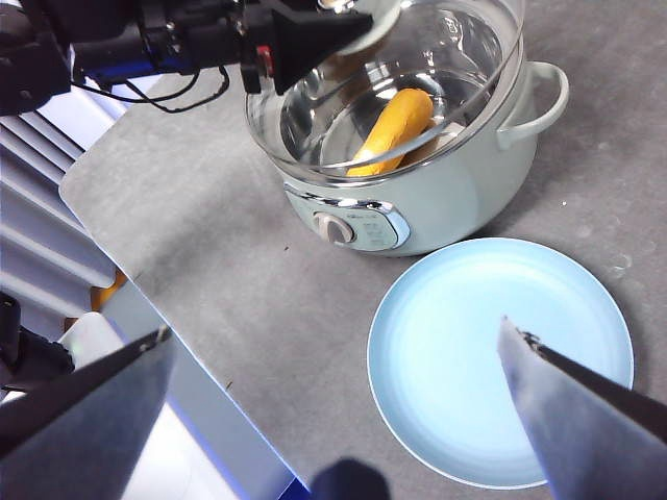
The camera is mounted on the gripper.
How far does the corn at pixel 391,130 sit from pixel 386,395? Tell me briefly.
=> About 238 millimetres, straight-line.
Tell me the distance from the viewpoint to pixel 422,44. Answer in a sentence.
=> It's 473 millimetres away.
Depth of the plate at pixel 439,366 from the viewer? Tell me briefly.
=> Approximately 396 millimetres.
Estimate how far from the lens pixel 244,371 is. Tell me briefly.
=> Estimated at 474 millimetres.
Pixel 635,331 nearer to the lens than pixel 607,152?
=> yes
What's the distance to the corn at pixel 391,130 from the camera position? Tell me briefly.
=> Depth: 439 millimetres.
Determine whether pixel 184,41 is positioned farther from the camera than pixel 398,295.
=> no
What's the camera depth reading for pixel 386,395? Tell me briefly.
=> About 391 millimetres.
